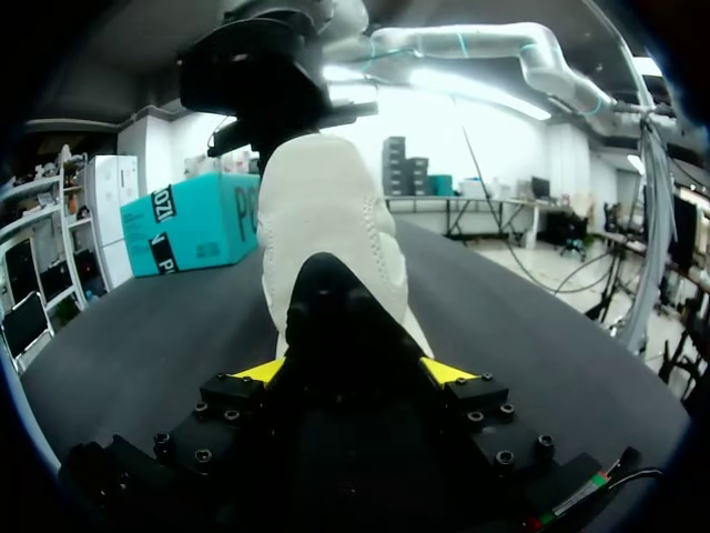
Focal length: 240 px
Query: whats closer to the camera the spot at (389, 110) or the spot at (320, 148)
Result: spot at (320, 148)
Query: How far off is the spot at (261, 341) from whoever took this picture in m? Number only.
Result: 0.16
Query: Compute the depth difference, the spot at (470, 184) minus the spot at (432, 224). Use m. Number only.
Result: -0.52
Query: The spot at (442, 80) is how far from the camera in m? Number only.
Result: 2.35
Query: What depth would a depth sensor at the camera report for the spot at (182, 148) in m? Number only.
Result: 2.51
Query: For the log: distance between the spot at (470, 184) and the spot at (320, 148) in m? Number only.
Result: 3.32
